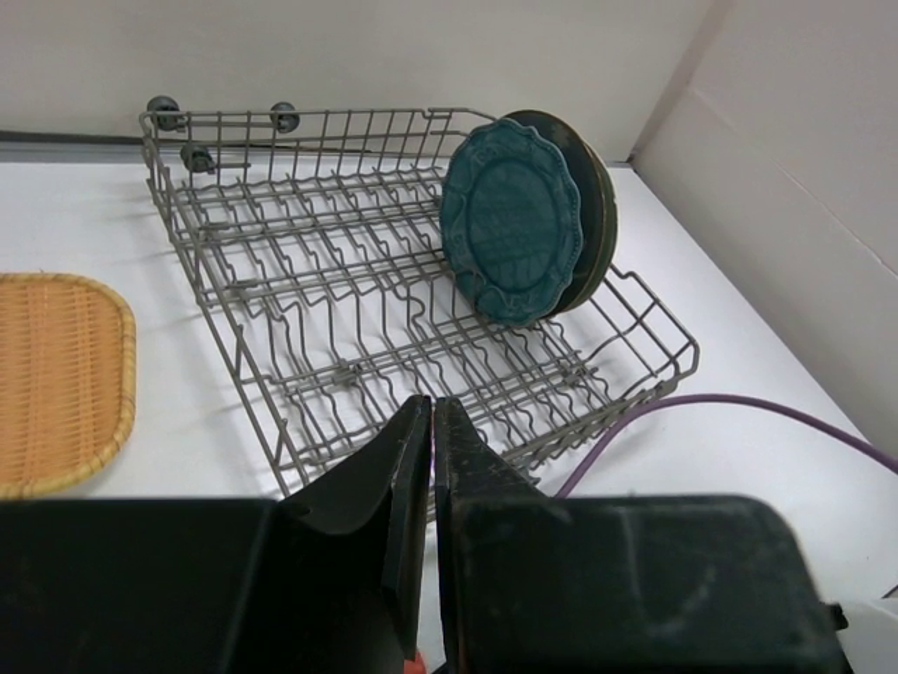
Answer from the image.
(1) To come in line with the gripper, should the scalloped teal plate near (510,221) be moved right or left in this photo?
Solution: left
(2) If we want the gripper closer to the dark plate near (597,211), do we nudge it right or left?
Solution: right
